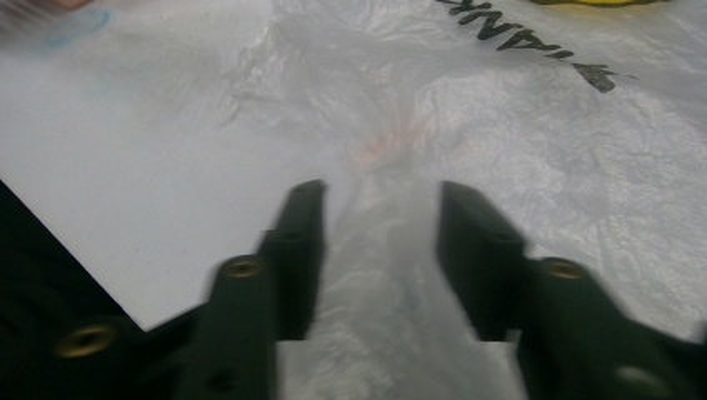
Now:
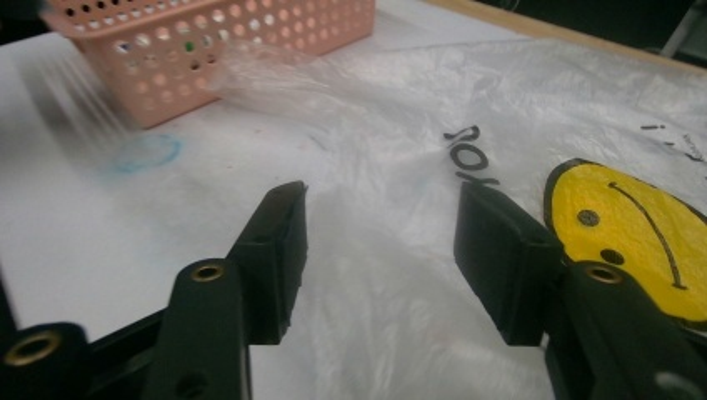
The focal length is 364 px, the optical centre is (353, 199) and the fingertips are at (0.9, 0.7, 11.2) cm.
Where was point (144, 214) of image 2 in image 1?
[84, 67]
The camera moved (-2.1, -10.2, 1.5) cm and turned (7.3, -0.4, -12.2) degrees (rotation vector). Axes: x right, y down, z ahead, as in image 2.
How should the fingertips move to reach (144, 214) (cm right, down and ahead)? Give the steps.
Same point in image 1: (84, 67)
Lens distortion: small
Without the rotation = (84, 67) rotated by (-7.3, 0.4, 12.2) degrees = (127, 68)
Disparity in y = 68 - 214 = -146 px
Pixels from centre = 68 - 199 = -131 px
Depth = (focal length * move down - pixels from centre * move ahead) / disparity = (364 * (-10.2) - (-131) * 1.5) / (-146) = (-3712.8 - (-196.5)) / (-146) = -3516.3 / (-146) = 24.1 cm
Right of the camera = (x - centre x) * depth / focal length = (144 - 353) * 24.1 / 364 = -13.8 cm
Down from the camera = (y - centre y) * depth / focal length = (214 - 199) * 24.1 / 364 = 1.0 cm
From the fingertips = (right, down, depth) - fingertips = (-13.8, 1.0, 24.1) - (0.9, 0.7, 11.2) = (-14.7, 0.3, 12.9) cm
Is that point where the fingertips would close? no
